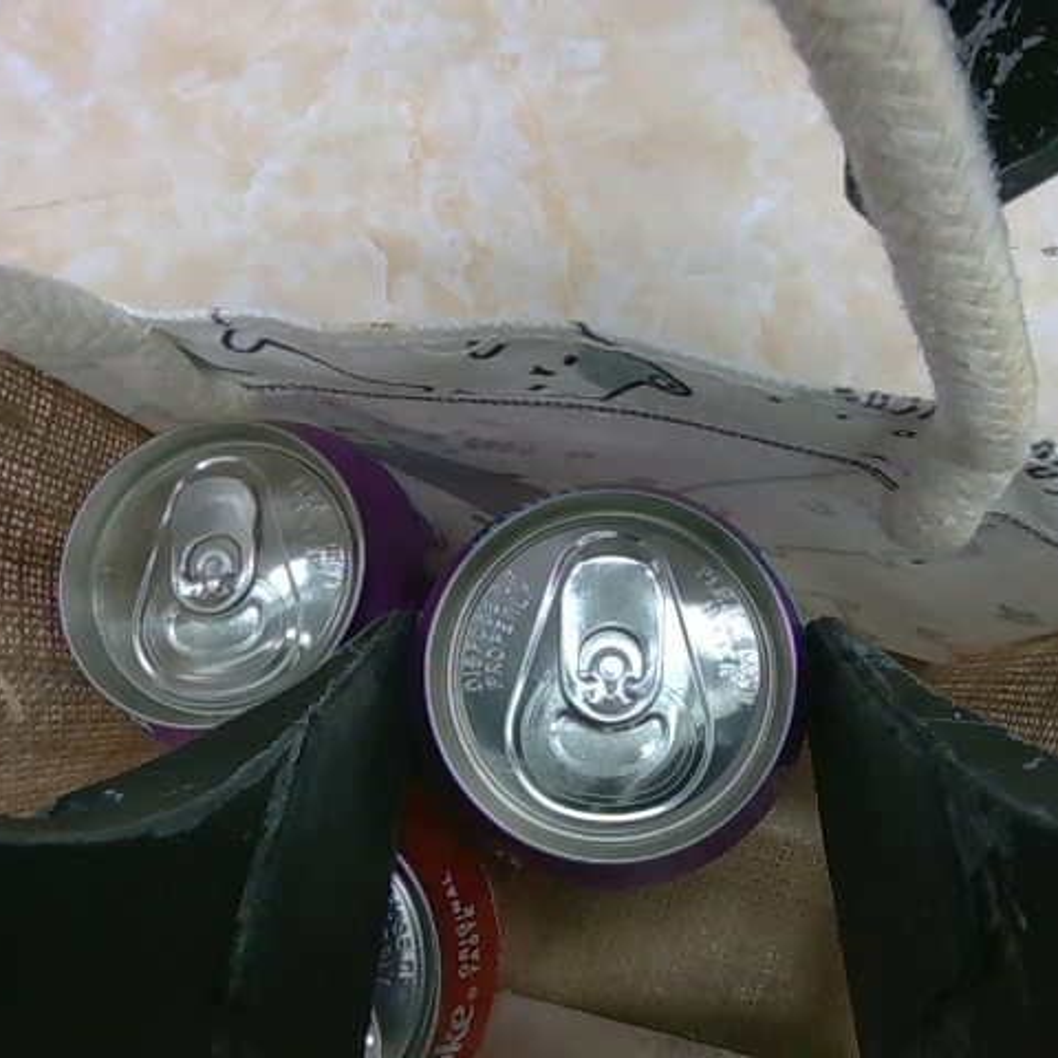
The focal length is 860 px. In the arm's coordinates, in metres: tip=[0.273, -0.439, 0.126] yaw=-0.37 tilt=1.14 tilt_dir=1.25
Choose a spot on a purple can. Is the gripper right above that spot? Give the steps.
Purple can: at (239, 545)
Going straight down, the gripper lands at: (616, 641)
Offset right in the picture ≈ -0.062 m
Offset up in the picture ≈ 0.014 m
Picture right, in the arm's axes = (cos(yaw), sin(yaw)) = (cos(-0.37), sin(-0.37)) = (0.932, -0.362)
Picture up, in the arm's axes = (-sin(yaw), cos(yaw)) = (0.362, 0.932)
Move = offset right × picture right + offset up × picture up = -0.062 × (0.932, -0.362) + 0.014 × (0.362, 0.932) = (-0.053, 0.035) m
Goal = tip + move = (0.273, -0.439) + (-0.053, 0.035) = (0.220, -0.404) m
Distance to move = √((-0.053)² + 0.035²) = 0.064 m
Lined up (within 0.02 m)? 0.064 ≥ 0.02, so no
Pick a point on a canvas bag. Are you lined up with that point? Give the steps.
Canvas bag: at (23, 446)
Going straight down, the gripper lands at: (616, 641)
Offset right in the picture ≈ -0.104 m
Offset up in the picture ≈ 0.033 m
Picture right, in the arm's axes = (cos(yaw), sin(yaw)) = (cos(-0.37), sin(-0.37)) = (0.932, -0.362)
Picture up, in the arm's axes = (-sin(yaw), cos(yaw)) = (0.362, 0.932)
Move = offset right × picture right + offset up × picture up = -0.104 × (0.932, -0.362) + 0.033 × (0.362, 0.932) = (-0.085, 0.068) m
Goal = tip + move = (0.273, -0.439) + (-0.085, 0.068) = (0.188, -0.371) m
Distance to move = √((-0.085)² + 0.068²) = 0.109 m
Lined up (within 0.02 m)? 0.109 ≥ 0.02, so no
